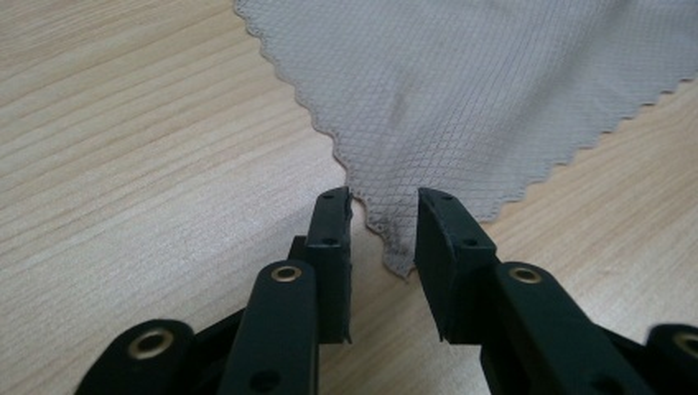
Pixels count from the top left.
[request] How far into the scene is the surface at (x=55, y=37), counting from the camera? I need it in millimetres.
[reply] Close to 140mm.
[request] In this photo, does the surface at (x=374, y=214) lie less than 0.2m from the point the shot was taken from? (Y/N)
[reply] Y
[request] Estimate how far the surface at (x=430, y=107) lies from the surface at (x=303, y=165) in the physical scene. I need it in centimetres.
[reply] Approximately 4.8cm.
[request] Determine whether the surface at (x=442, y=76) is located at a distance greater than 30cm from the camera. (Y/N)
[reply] N
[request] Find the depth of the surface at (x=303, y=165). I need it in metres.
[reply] 0.124m from the camera.
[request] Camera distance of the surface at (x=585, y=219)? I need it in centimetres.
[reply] The surface at (x=585, y=219) sits about 12.3cm away.
